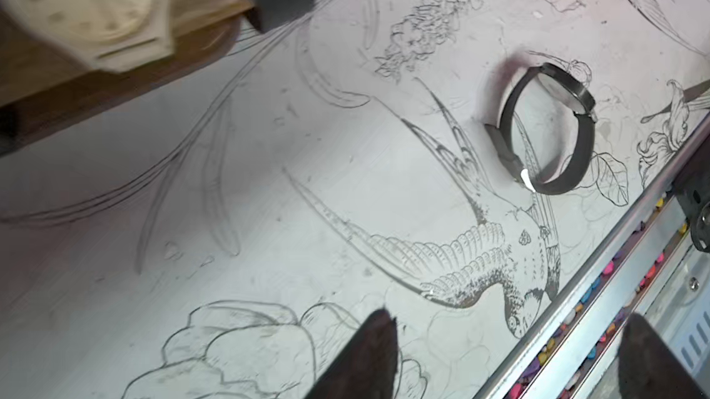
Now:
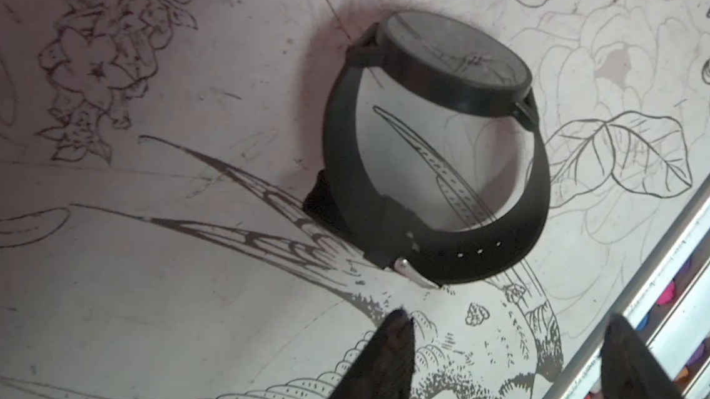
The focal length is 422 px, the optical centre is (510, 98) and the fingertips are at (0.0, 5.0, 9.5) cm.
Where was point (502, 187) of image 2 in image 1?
[552, 168]
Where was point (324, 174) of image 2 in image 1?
[500, 120]
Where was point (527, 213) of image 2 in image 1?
[571, 173]
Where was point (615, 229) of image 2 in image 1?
[593, 214]
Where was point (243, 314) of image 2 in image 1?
[419, 190]
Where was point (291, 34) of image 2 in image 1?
[489, 60]
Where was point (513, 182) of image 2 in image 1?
[557, 166]
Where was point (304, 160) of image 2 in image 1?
[475, 118]
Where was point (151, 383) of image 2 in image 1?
[360, 213]
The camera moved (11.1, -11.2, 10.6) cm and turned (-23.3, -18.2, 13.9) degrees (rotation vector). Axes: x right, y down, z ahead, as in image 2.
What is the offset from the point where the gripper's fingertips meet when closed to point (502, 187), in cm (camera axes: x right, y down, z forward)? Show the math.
Match in image 1: (552, 168)
Lens distortion: small
Corrected for the turn = (552, 168) rotated by (23.3, 18.2, -13.9) degrees = (696, -40)
Disparity in y = -40 - 187 = -227 px
Pixels from centre = -40 - 98 = -138 px
Depth = (focal length * move down - pixels from centre * move ahead) / disparity = (422 * (-11.2) - (-138) * 10.6) / (-227) = (-4726.4 - (-1462.8)) / (-227) = -3263.6 / (-227) = 14.4 cm
Right of the camera ≈ -0.3 cm
Down from the camera ≈ 2.8 cm
From the fingertips = (right, down, depth) - fingertips = (-0.3, 2.8, 14.4) - (0.0, 5.0, 9.5) = (-0.3, -2.2, 4.9) cm
Between the fingers? no
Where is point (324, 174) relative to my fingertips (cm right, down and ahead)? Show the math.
Match in image 1: (500, 120)
Lens distortion: small
Corrected for the turn = (500, 120) rotated by (23.3, 18.2, -13.9) degrees = (626, -77)
Disparity in x = 626 - 324 = 302 px
Pixels from centre = 626 - 510 = 116 px
Depth = (focal length * move right - pixels from centre * move ahead) / disparity = (422 * 11.1 - 116 * 10.6) / 302 = (4684.2 - 1229.6) / 302 = 3454.6 / 302 = 11.4 cm
Right of the camera ≈ -5.0 cm
Down from the camera ≈ 1.9 cm
From the fingertips = (right, down, depth) - fingertips = (-5.0, 1.9, 11.4) - (0.0, 5.0, 9.5) = (-5.0, -3.1, 1.9) cm
Between the fingers? no
